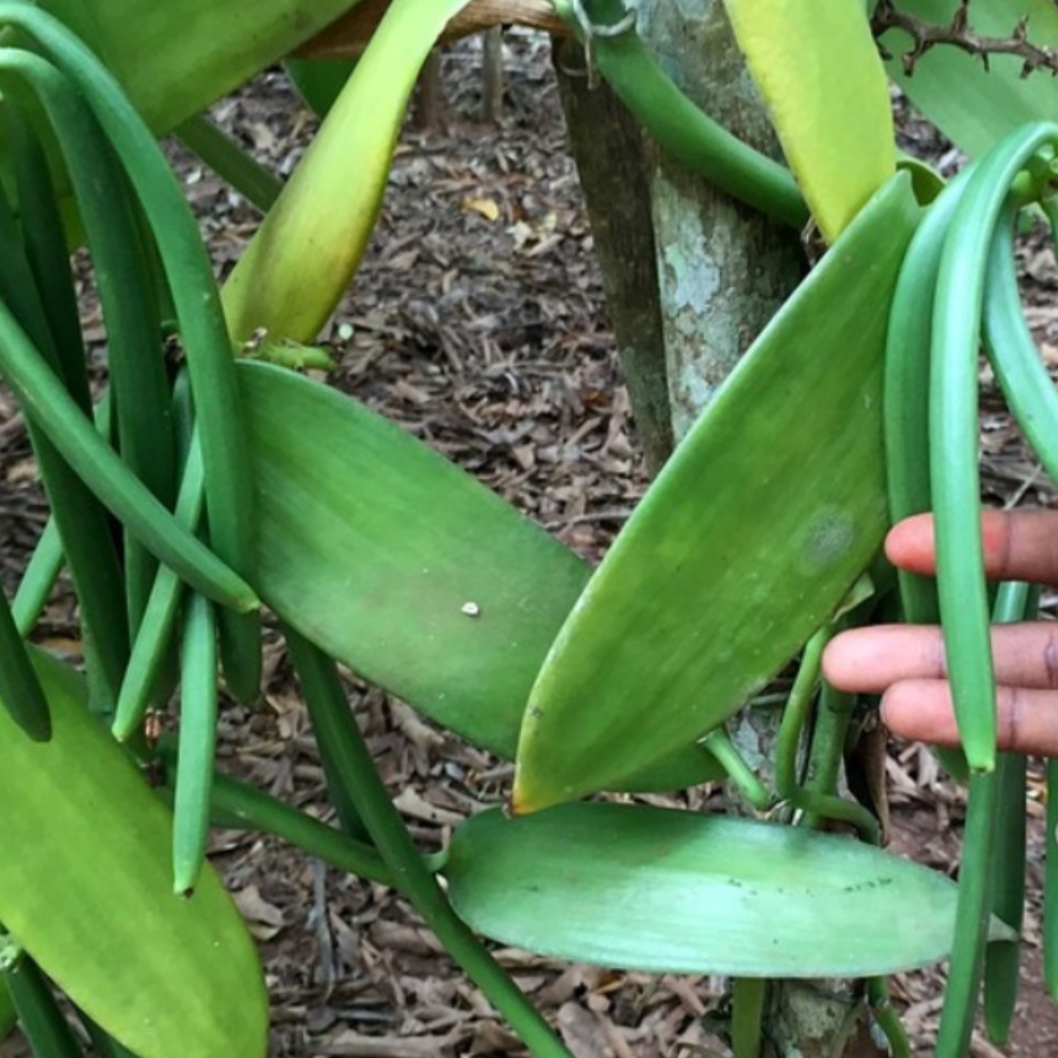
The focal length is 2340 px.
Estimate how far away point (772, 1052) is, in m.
0.644
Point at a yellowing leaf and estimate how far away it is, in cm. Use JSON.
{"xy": [369, 131], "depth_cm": 51.4}
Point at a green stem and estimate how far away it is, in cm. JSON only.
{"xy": [547, 1042], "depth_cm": 59.0}
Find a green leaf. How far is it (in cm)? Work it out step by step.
Location: (732, 536)
Edge pixels: (539, 809), (915, 206)
Size in the image = √((915 − 539)² + (809 − 206)²) = 711 px
True size ≈ 14.7 cm
Distance from the camera = focal length × true size ÷ size in the image = 2340 × 14.7 ÷ 711 = 48.4 cm
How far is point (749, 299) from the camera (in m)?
0.549
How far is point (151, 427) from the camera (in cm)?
51.3
